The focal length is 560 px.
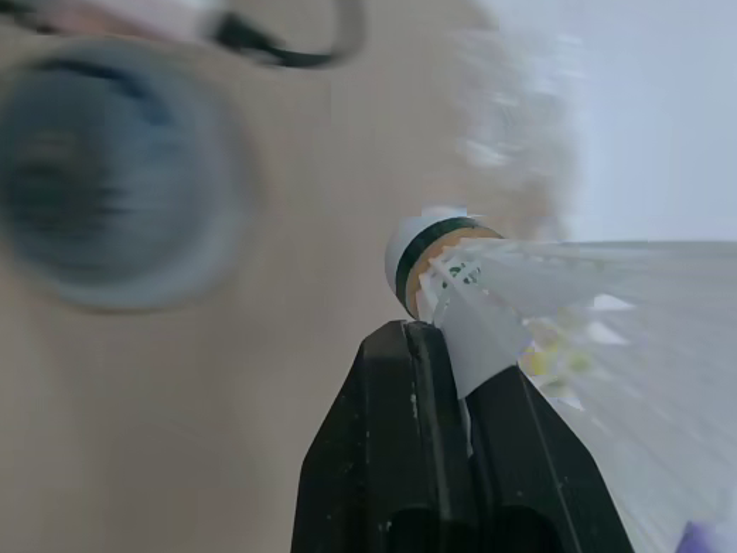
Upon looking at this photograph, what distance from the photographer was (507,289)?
9.5 centimetres

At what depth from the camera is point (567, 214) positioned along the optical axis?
64.9cm

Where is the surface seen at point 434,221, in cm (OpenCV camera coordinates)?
(1.4, -1.2, 11.8)

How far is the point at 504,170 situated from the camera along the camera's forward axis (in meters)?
0.55

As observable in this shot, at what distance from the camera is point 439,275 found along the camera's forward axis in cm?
10.0

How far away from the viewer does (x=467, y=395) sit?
6.8 centimetres

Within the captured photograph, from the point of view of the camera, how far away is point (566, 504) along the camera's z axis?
5.7 centimetres

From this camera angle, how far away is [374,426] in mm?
64

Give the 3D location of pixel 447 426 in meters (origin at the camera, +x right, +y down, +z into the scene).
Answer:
(0.009, 0.018, 0.065)

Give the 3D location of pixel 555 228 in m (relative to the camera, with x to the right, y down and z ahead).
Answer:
(0.222, -0.056, 0.657)

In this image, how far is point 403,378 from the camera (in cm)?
7.0

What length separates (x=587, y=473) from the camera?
6.1 centimetres

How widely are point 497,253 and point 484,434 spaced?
4.5 centimetres

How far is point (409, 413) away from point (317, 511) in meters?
0.01
